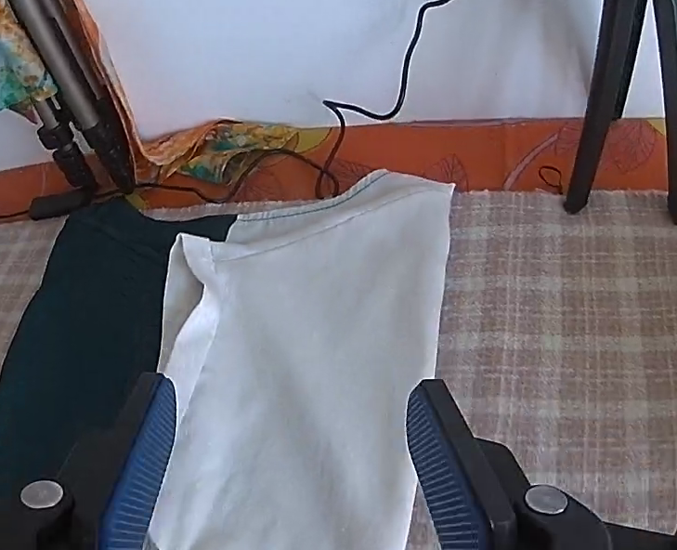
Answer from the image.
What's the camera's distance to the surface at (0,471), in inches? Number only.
11.6
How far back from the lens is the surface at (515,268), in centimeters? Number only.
32.0
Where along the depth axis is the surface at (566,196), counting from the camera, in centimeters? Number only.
34.4
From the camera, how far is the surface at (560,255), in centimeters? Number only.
31.7
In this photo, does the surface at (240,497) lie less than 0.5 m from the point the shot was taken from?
Yes.
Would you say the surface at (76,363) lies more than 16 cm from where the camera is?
Yes.
